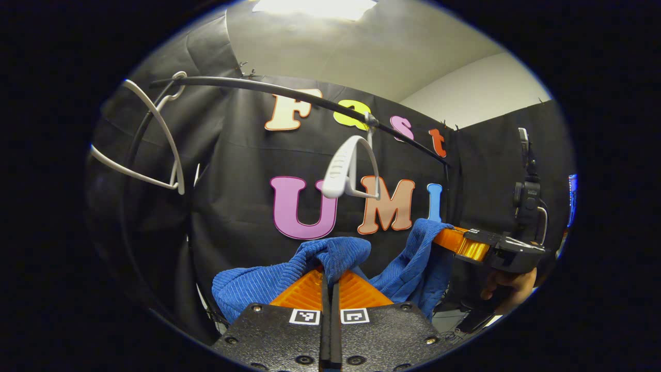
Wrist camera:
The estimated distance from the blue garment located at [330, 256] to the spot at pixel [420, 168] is 0.909 m.
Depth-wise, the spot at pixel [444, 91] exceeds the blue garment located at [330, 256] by 1.179 m.
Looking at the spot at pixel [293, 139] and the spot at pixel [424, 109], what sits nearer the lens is the spot at pixel [293, 139].
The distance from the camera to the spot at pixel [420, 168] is 0.846 m.
